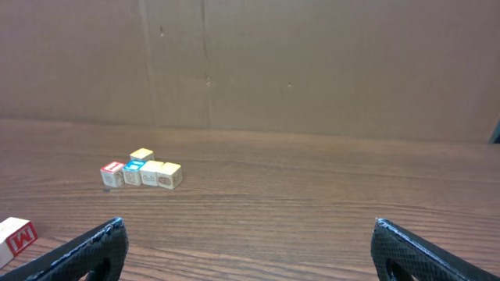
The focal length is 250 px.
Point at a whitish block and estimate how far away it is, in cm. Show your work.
Pixel: (112, 172)
Endpoints: (112, 186), (113, 161)
Size in pixels = √((113 - 112)² + (186 - 161)²) = 25 px
Physical size ≈ 4.1 cm
Distance = focal length · physical size / size in pixels = 250 · 4.1 / 25 = 41.0 cm
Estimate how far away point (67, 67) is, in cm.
62.9
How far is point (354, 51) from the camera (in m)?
0.53
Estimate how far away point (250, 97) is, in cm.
60.1
